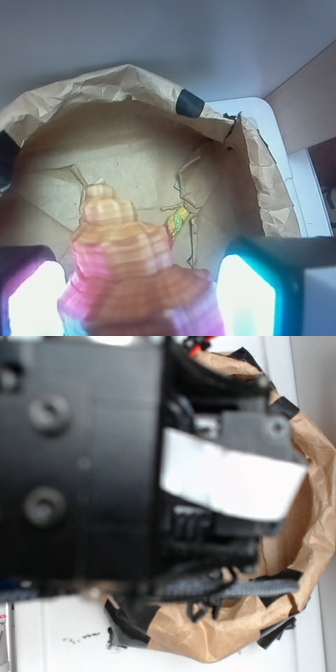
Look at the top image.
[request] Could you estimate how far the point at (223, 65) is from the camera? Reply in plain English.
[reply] The distance between the camera and the point at (223, 65) comes out to 0.230 metres.
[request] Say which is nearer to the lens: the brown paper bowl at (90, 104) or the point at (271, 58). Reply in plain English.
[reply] Of the brown paper bowl at (90, 104) and the point at (271, 58), the lower depth value goes to the brown paper bowl at (90, 104).
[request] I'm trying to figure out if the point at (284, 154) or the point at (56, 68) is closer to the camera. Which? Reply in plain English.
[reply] The point at (284, 154) and the point at (56, 68) differ in depth, and the closer of them is the point at (56, 68).
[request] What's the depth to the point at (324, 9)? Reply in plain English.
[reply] The camera depth at the point at (324, 9) is 0.178 metres.
